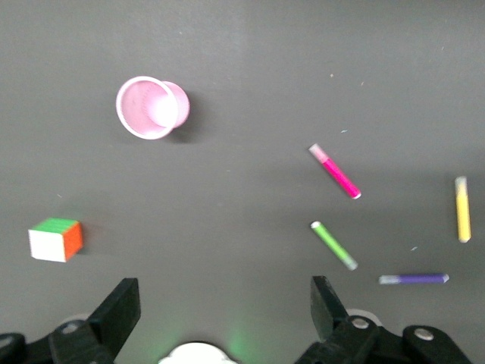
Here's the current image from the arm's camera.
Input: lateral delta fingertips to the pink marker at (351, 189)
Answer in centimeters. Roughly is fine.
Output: 21 centimetres right
